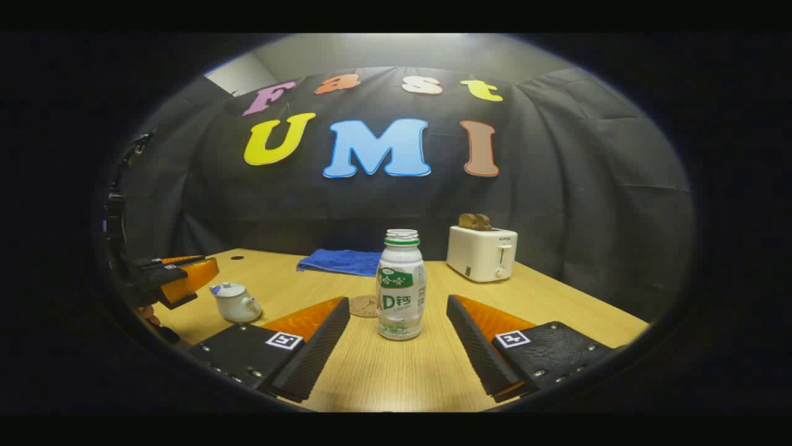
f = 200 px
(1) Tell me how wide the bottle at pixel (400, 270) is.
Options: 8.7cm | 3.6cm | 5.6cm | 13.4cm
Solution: 5.6cm
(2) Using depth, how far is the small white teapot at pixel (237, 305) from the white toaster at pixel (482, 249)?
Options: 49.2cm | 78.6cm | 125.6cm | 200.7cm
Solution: 49.2cm
